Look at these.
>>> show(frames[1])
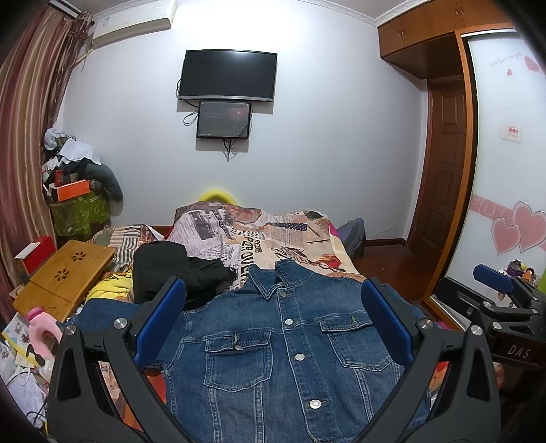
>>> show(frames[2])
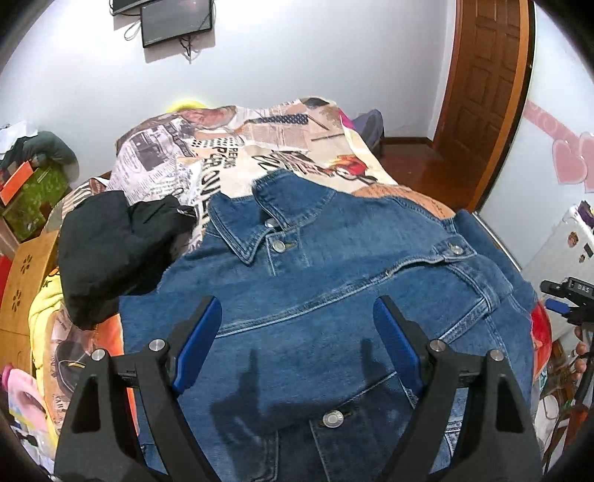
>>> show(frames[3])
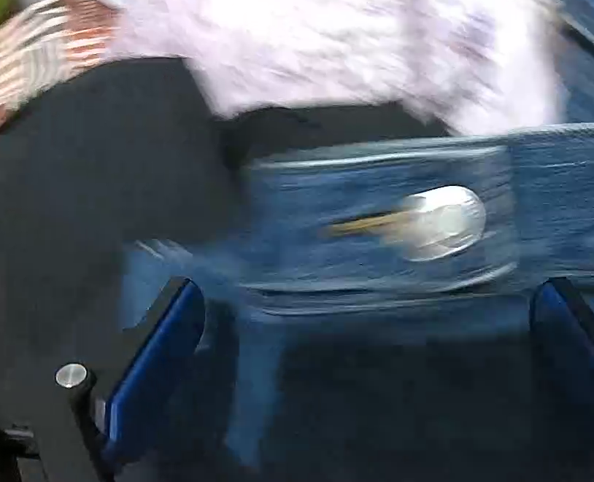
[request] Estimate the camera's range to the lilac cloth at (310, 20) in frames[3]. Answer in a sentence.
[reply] The distance from the camera to the lilac cloth at (310, 20) in frames[3] comes out to 0.24 meters.
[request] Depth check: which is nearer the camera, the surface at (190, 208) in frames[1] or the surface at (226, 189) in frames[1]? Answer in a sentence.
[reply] Between the surface at (190, 208) in frames[1] and the surface at (226, 189) in frames[1], the one that comes first in depth is the surface at (190, 208) in frames[1].
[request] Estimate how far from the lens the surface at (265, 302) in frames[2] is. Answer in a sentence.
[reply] The camera sees the surface at (265, 302) in frames[2] at a depth of 0.22 meters.
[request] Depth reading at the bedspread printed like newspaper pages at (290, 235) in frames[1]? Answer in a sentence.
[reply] Measured from the camera, the bedspread printed like newspaper pages at (290, 235) in frames[1] is 0.93 meters away.
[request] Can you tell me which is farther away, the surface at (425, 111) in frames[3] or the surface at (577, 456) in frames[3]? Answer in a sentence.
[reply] Comparing the surface at (425, 111) in frames[3] with the surface at (577, 456) in frames[3], the object at greater depth is the surface at (425, 111) in frames[3].
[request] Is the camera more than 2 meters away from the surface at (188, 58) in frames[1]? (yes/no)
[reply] No.
